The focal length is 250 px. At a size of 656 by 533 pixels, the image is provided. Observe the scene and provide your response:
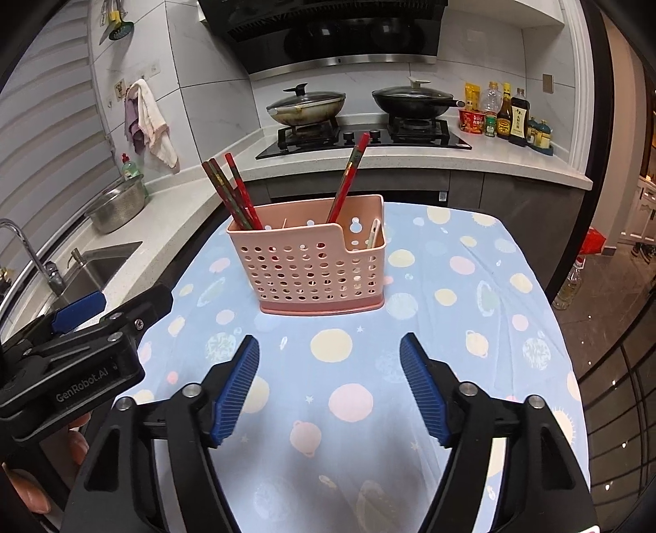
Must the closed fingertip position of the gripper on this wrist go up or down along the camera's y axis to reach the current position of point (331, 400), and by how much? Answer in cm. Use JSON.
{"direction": "down", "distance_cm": 10.3}

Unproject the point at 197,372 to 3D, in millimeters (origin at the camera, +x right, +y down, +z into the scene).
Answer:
(-181, 134, 298)

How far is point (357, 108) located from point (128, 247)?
1.13 metres

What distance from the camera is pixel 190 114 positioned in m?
0.63

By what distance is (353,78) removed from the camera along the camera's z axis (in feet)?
3.05

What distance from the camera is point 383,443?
217mm

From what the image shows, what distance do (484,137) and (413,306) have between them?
3.151ft

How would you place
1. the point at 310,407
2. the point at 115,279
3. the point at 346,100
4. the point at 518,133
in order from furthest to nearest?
the point at 346,100 → the point at 518,133 → the point at 115,279 → the point at 310,407

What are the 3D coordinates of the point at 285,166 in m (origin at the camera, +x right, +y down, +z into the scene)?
(-0.135, -0.334, 0.721)

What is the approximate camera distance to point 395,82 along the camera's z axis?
914 millimetres

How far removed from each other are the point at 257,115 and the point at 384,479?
1.45m

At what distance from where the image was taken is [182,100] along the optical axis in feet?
1.89

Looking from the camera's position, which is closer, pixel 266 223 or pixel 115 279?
pixel 266 223

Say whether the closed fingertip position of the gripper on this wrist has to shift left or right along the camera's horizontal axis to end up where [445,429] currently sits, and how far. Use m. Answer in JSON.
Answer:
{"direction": "right", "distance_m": 0.033}

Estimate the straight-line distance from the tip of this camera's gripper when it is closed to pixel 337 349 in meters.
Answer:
0.19

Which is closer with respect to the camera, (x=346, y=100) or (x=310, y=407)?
(x=310, y=407)

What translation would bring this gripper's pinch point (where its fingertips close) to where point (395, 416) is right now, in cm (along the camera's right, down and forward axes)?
(7.0, 11.5, 10.7)

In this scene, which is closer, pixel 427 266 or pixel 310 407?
pixel 310 407

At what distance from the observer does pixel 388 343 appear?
306mm

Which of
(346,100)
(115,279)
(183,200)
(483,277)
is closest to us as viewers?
(483,277)

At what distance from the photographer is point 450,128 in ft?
3.08

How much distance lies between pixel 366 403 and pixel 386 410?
0.02 m

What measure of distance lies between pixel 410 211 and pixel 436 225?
0.06 m

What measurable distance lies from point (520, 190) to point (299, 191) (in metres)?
0.75

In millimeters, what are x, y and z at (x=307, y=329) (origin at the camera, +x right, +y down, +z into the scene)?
(-30, 72, 339)

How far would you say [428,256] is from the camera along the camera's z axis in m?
0.41

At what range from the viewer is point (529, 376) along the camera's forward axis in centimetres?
22.8
